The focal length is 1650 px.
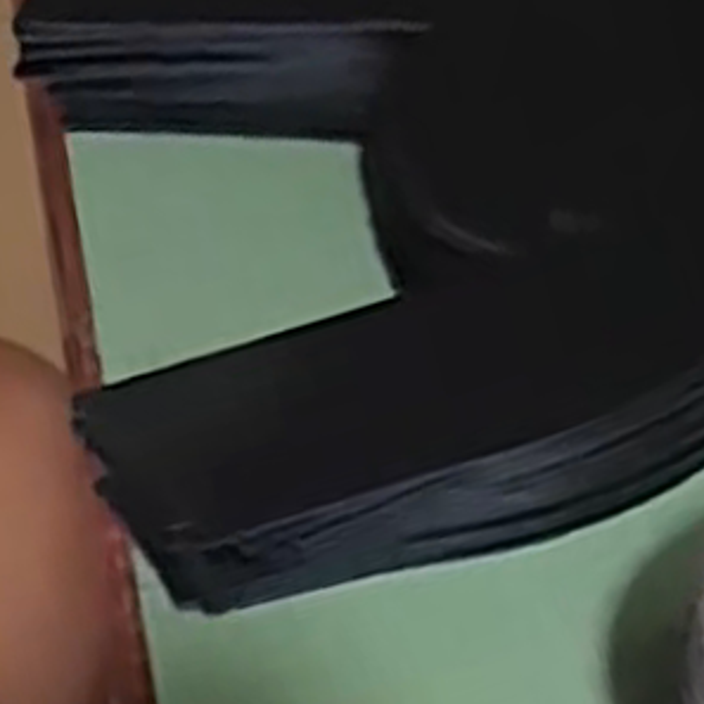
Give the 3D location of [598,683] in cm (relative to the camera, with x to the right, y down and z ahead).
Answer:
(6.9, 9.4, 46.7)

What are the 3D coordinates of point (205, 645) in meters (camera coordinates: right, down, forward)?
(-0.042, 0.084, 0.470)

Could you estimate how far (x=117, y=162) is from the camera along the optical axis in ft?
1.842

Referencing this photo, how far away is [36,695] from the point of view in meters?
0.619

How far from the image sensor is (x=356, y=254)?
1.824ft

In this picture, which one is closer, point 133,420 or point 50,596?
point 133,420

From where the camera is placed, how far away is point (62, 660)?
24.20 inches

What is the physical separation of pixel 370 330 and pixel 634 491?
96 millimetres

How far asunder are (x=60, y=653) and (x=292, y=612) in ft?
0.556

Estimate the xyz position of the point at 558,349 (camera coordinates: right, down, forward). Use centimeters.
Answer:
(5.6, -0.1, 45.6)

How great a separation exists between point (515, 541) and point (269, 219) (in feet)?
0.470

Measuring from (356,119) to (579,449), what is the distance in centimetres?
16.4

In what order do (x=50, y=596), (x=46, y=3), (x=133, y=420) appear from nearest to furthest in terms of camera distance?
(x=133, y=420)
(x=46, y=3)
(x=50, y=596)

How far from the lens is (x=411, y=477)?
1.429 ft

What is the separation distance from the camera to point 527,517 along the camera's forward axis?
0.476 metres

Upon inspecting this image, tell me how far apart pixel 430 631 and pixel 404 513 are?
47 millimetres

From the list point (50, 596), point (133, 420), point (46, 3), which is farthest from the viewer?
point (50, 596)

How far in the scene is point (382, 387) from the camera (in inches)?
17.75

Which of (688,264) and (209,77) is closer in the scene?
(688,264)

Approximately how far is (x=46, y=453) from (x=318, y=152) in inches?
5.65

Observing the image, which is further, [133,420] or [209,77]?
[209,77]

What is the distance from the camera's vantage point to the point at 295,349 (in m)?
0.453

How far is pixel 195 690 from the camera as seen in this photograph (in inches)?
18.15
